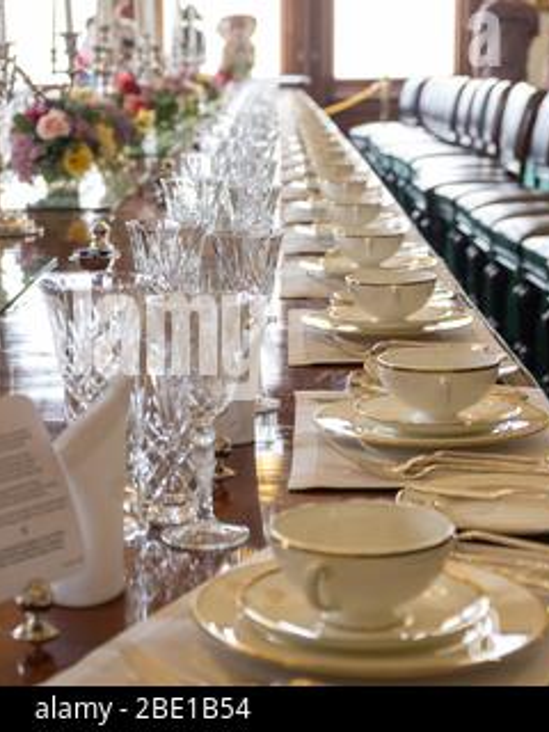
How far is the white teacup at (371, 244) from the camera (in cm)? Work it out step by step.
Endpoints: (337, 246), (405, 234)
True size ≈ 12.3 cm
Apparent size = √((405 − 337)² + (246 − 234)²) = 69 px
Focal length ≈ 1640 px
Depth = focal length × true size ÷ apparent size = 1640 × 12.3 ÷ 69 = 292.3 cm
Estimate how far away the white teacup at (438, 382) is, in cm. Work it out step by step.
Endpoints: (374, 359), (502, 359)
True size ≈ 13.4 cm
Apparent size = 502 − 374 = 128 px
Depth = focal length × true size ÷ apparent size = 1640 × 13.4 ÷ 128 = 171.7 cm
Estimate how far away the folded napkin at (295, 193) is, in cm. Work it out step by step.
Endpoints: (279, 193), (309, 189)
True size ≈ 7.9 cm
Apparent size = √((309 − 279)² + (193 − 189)²) = 30 px
Depth = focal length × true size ÷ apparent size = 1640 × 7.9 ÷ 30 = 431.9 cm
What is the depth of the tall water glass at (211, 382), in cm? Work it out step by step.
Endpoints: (199, 293), (199, 552)
True size ≈ 22.3 cm
Apparent size = 552 − 293 = 259 px
Depth = focal length × true size ÷ apparent size = 1640 × 22.3 ÷ 259 = 141.2 cm
